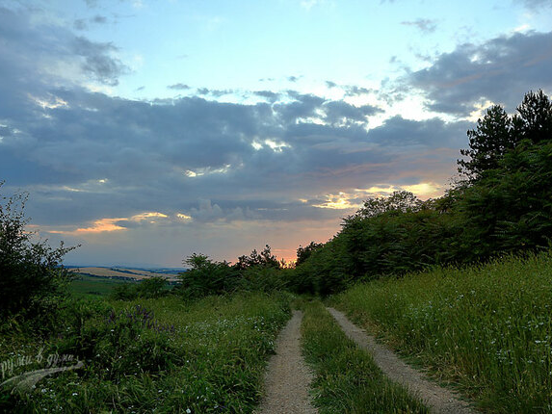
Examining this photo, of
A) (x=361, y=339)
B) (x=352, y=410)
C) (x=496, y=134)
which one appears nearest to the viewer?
(x=352, y=410)

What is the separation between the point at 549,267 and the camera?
8.05 metres

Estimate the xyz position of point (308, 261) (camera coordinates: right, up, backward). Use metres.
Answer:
(4.36, -7.29, -44.95)

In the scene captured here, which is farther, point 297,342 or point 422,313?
point 297,342

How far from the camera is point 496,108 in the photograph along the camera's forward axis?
33.5 metres

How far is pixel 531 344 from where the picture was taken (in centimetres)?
503

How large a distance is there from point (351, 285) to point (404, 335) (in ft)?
52.6

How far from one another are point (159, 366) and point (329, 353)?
11.7ft

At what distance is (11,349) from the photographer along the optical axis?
241 inches

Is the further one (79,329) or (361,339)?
(361,339)

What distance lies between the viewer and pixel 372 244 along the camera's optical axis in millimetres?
24519

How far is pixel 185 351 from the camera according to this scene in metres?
7.07

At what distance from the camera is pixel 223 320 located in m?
10.7

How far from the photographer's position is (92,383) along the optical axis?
5.51 metres

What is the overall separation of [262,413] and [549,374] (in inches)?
157

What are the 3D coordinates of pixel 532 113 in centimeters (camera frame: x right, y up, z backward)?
(2418, 884, -3213)

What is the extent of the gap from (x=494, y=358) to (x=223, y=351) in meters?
4.88

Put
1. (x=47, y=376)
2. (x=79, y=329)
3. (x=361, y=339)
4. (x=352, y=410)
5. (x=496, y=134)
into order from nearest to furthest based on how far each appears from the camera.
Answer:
(x=352, y=410)
(x=47, y=376)
(x=79, y=329)
(x=361, y=339)
(x=496, y=134)

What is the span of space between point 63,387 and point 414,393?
5499mm

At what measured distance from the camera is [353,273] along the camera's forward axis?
2600cm

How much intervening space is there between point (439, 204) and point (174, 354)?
25.5 m

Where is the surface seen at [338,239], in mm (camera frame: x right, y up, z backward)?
(5596, -2907, -30169)

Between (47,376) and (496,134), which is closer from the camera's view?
(47,376)
